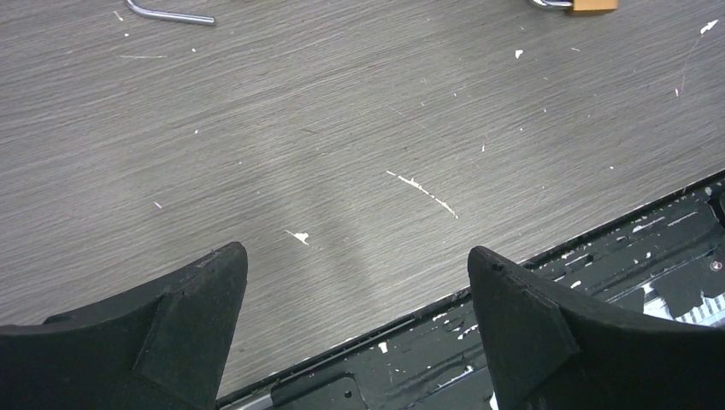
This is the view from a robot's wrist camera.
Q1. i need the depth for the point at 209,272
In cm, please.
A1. 11 centimeters

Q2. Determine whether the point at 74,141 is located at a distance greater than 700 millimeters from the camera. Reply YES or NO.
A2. NO

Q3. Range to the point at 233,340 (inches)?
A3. 12 inches

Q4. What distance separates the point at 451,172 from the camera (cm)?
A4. 35 centimeters

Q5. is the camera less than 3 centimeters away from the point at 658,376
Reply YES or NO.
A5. NO

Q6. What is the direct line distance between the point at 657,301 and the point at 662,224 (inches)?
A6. 3 inches

